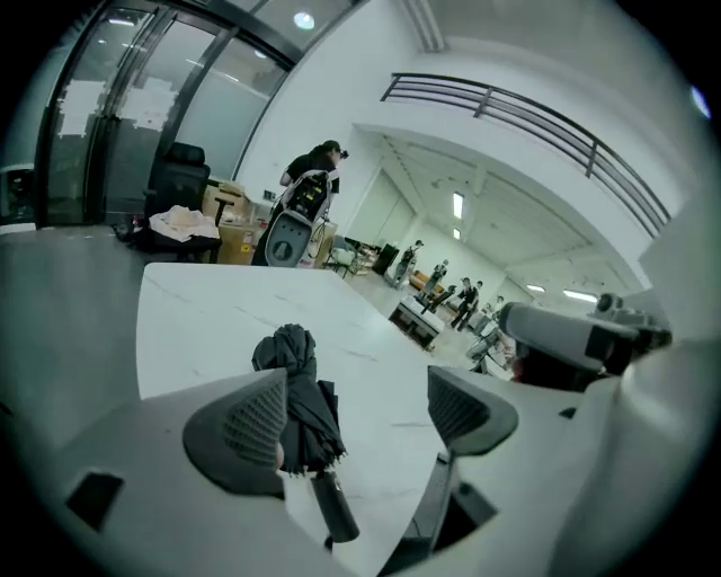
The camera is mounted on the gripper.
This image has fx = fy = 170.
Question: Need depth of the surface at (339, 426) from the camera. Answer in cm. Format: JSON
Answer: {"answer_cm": 23.5}

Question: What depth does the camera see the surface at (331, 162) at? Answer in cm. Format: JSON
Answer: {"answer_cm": 125.3}

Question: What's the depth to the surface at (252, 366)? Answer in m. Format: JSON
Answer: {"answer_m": 0.248}

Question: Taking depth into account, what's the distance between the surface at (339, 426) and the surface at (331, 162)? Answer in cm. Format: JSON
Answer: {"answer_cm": 166.2}

